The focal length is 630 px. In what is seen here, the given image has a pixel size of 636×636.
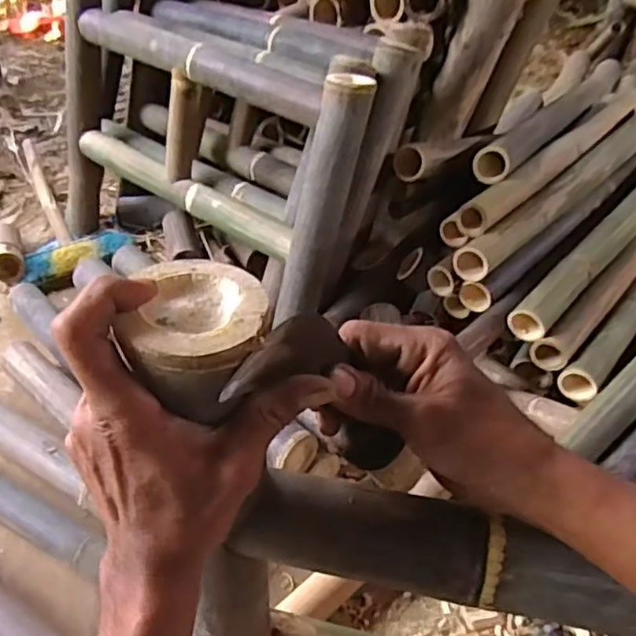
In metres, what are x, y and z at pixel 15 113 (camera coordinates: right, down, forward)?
(-1.171, -0.760, 2.434)

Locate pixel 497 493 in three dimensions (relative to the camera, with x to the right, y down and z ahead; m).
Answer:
(0.096, 0.099, 0.347)

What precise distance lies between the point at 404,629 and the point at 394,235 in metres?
0.84

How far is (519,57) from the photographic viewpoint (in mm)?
1325

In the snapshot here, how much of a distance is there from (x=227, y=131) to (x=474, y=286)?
0.59m

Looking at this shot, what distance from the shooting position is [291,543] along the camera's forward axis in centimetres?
37.7

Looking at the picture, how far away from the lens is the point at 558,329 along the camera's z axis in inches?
41.48

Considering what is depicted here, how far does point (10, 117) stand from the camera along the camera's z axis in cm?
242.5

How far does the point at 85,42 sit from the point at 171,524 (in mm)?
1187

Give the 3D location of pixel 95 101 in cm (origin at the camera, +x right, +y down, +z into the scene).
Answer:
(-46.1, -42.7, 131.9)

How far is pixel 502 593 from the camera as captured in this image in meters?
0.36

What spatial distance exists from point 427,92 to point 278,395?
111.1 cm

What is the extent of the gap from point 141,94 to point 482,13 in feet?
2.36

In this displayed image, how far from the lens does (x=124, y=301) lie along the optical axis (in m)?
0.29

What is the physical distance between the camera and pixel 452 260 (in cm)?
109.6

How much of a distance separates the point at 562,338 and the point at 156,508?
0.89 m

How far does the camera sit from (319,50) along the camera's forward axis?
1167 millimetres

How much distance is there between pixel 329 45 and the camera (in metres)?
1.17
